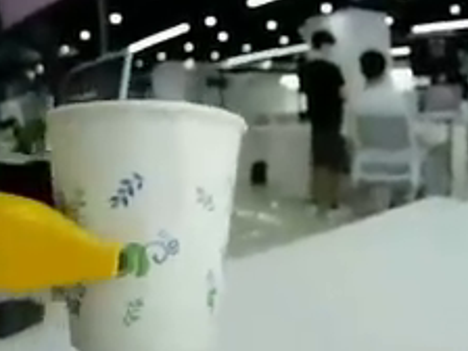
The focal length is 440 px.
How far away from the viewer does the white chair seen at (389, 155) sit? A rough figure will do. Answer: Around 2735 millimetres.
